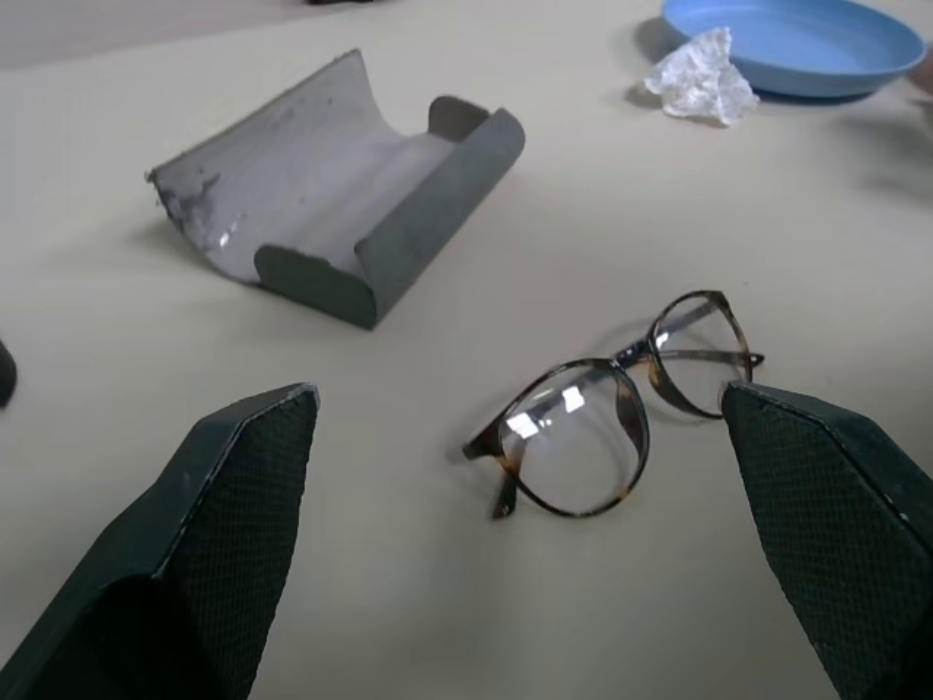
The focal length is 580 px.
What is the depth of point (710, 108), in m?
0.367
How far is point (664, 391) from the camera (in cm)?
20.2
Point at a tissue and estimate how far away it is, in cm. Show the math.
Pixel: (694, 80)
Edges: (662, 102), (737, 70)
Span in pixels = sqrt((737 - 662)^2 + (102 - 70)^2) = 82 px
Actual span ≈ 5.5 cm
Distance from the camera = focal length * actual span / span in pixels = 580 * 5.5 / 82 = 38.9 cm
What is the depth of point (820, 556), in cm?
7.4
